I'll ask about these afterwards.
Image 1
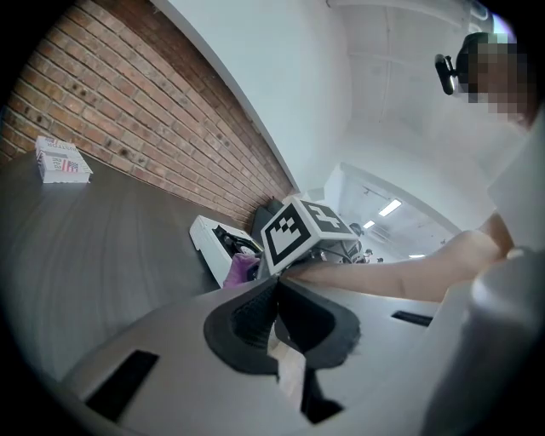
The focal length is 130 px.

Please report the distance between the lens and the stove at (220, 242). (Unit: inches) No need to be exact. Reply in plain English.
14 inches.
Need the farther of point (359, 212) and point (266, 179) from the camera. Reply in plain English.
Point (359, 212) is more distant.
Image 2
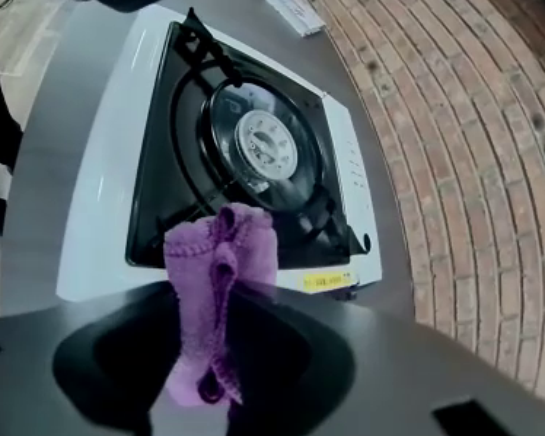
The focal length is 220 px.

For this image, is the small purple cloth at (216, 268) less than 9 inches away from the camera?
Yep.
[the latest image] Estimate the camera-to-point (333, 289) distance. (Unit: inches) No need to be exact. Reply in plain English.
Roughly 9 inches from the viewpoint.
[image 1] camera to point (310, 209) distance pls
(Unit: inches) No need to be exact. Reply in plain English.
The camera is 5 inches from point (310, 209).
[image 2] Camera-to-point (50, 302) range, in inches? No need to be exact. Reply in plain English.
I'd estimate 5 inches.
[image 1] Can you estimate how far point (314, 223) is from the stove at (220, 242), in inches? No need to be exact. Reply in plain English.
Roughly 13 inches in a straight line.
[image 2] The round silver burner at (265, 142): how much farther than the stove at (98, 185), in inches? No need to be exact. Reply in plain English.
I'd say 4 inches.
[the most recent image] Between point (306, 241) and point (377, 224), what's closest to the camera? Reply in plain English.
Pretty sure it's point (306, 241).
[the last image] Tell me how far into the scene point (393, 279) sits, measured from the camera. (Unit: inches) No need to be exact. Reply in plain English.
Point (393, 279) sits about 21 inches away.
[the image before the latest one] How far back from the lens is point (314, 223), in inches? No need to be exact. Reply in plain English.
It's 5 inches away.
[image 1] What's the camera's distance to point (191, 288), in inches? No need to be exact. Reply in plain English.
Its depth is about 9 inches.
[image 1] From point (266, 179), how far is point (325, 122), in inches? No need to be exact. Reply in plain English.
They're about 37 inches apart.
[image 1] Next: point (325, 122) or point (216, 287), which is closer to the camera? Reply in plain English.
The nearer one is point (216, 287).
